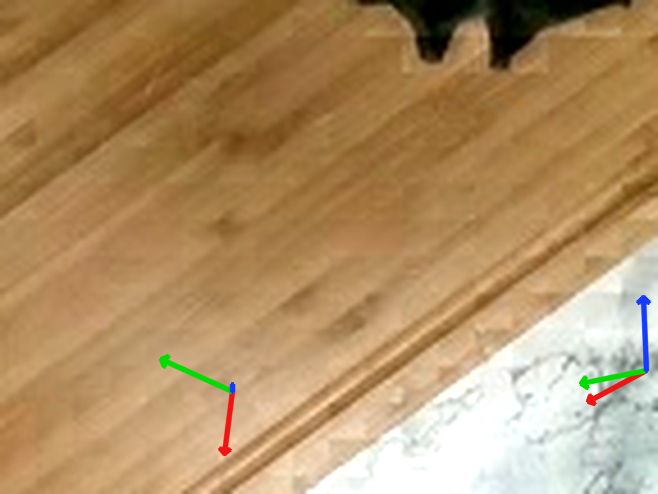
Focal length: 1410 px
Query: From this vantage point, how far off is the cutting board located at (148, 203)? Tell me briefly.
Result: Roughly 0.478 meters from the viewpoint.
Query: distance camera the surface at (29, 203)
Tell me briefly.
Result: Somewhere near 0.476 meters.
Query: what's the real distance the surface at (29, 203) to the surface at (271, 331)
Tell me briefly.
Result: Close to 0.094 meters.
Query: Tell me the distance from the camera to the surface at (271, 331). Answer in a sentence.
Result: It's roughly 0.475 meters from the lens.
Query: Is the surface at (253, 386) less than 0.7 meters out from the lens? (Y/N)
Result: Y
